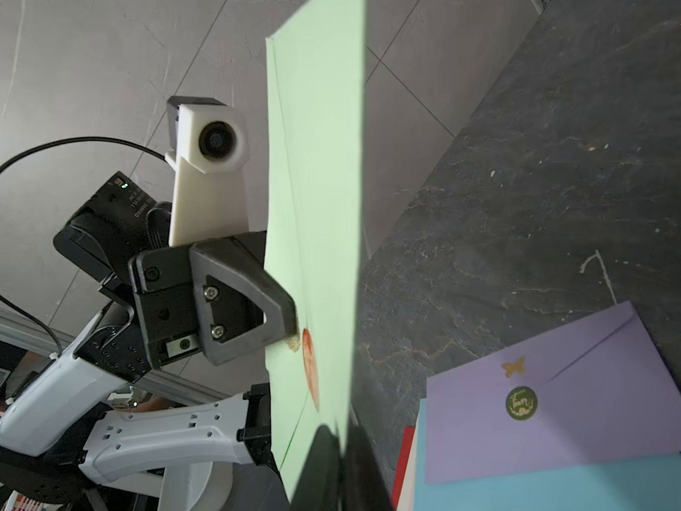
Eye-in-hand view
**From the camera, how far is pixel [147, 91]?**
about 546 millimetres

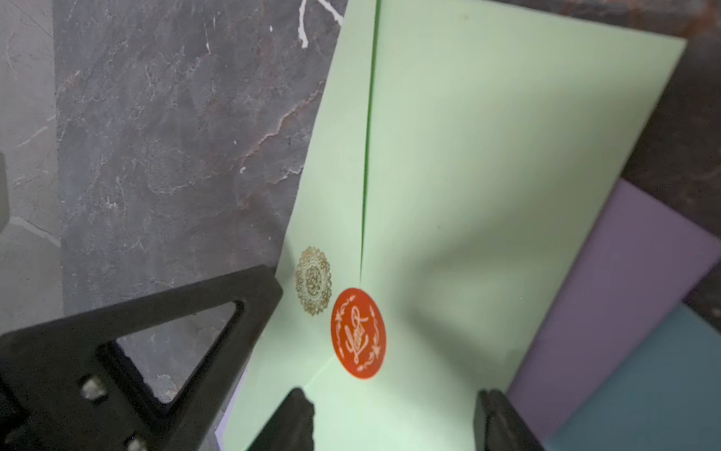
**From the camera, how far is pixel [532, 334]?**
about 103 millimetres

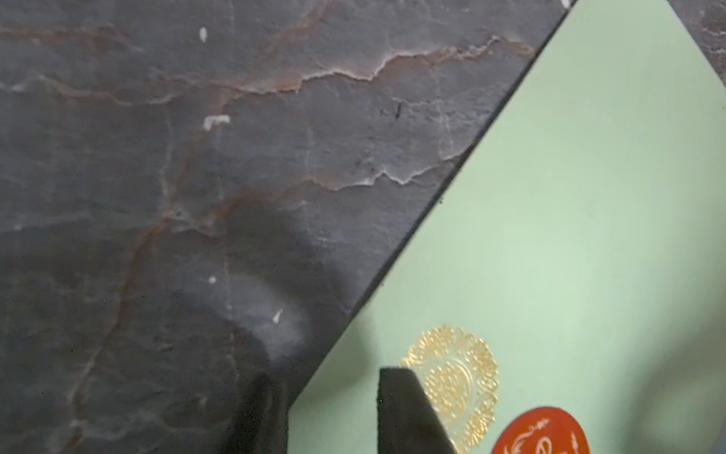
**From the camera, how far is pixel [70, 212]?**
about 80 millimetres

